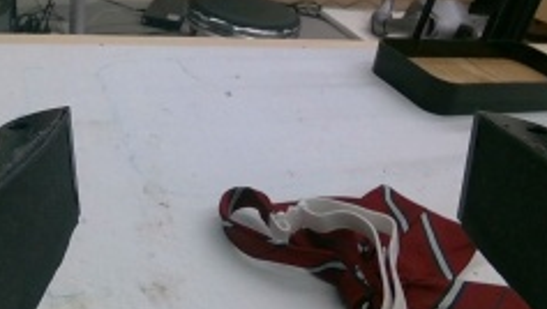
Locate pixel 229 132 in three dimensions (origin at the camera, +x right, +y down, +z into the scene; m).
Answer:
(-0.030, -0.015, 0.335)

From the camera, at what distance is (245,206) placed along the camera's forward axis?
0.833 feet

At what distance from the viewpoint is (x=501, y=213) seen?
0.300ft

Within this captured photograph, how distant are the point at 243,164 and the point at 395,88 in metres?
0.21

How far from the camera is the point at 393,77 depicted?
45.5cm

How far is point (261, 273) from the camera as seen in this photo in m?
0.23

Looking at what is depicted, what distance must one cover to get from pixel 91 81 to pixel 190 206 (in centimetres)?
14.8

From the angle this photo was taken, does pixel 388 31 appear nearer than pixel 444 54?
No

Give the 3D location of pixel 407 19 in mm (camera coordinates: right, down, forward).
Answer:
(710, -728, 2724)

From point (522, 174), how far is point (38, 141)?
0.259 feet

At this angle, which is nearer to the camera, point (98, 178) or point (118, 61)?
point (98, 178)

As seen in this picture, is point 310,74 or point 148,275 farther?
point 310,74

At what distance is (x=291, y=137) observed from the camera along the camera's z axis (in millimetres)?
347

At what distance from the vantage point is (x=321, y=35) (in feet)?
8.88

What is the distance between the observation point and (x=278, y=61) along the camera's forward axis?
45.7cm

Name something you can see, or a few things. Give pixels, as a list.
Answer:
- bow tie (411, 296)

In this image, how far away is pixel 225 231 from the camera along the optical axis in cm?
25.1

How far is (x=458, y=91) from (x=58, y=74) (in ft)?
1.03
